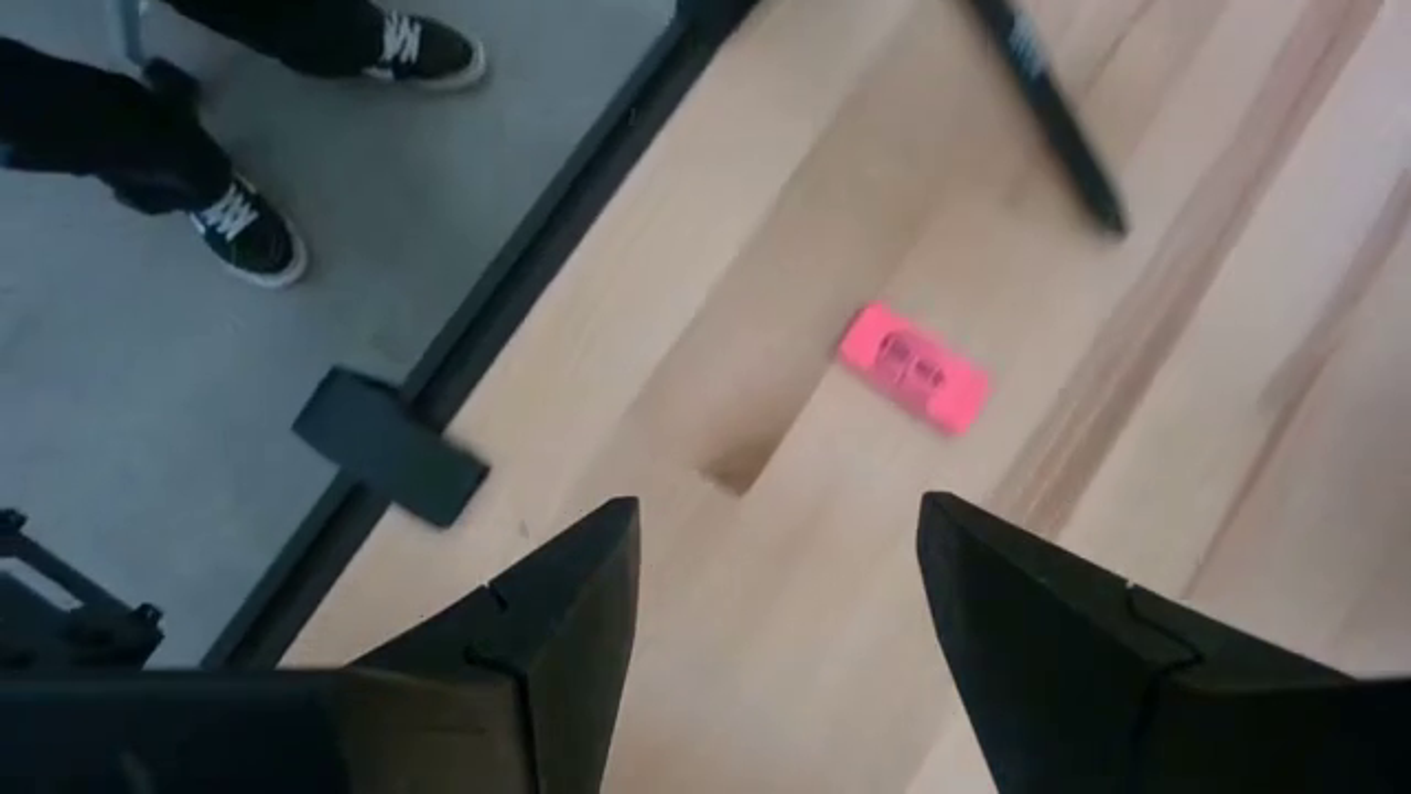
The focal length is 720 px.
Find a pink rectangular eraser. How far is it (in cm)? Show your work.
Pixel: (922, 376)
Edges: (852, 328), (977, 411)
Span in the image = √((977 - 852)² + (411 - 328)²) = 150 px
Physical span ≈ 4.9 cm
Depth = focal length · physical span / span in the image = 720 · 4.9 / 150 = 23.5 cm
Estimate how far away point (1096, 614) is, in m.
0.067
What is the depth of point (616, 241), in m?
0.236
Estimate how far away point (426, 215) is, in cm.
107.0
